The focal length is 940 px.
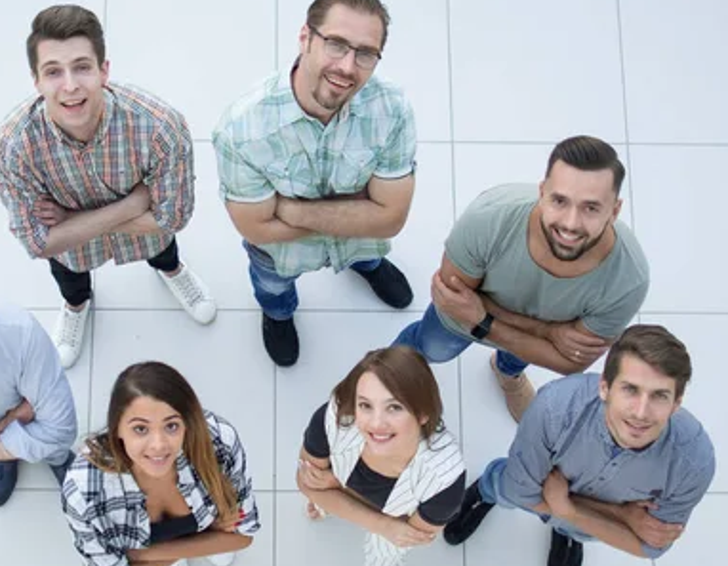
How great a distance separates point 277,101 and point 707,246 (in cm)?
210

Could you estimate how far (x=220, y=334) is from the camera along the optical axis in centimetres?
356

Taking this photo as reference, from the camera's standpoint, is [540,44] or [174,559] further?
[540,44]

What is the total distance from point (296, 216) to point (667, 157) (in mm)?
1921

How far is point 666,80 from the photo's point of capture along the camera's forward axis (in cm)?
404

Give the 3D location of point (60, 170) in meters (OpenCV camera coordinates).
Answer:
(-0.86, -0.32, 2.61)

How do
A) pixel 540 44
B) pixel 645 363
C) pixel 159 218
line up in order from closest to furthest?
pixel 645 363, pixel 159 218, pixel 540 44

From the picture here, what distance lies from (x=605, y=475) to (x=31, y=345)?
1.63 meters

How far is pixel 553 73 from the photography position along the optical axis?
401cm

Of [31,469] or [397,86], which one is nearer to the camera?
[397,86]

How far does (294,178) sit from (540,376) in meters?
1.48

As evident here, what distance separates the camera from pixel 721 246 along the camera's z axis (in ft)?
12.6

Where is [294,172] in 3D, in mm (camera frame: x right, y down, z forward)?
(-193, -304, 2610)

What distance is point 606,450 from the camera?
258 cm

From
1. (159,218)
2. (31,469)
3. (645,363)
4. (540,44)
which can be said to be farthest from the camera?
(540,44)

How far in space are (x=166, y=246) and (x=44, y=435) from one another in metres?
0.79

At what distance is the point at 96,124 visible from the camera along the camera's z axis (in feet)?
8.33

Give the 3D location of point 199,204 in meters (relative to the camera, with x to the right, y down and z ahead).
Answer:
(-0.66, -0.31, 3.73)

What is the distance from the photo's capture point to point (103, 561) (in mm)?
2555

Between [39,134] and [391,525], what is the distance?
4.87 ft

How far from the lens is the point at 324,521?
3384 mm

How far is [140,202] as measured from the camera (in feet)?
8.99

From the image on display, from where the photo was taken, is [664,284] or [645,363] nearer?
[645,363]
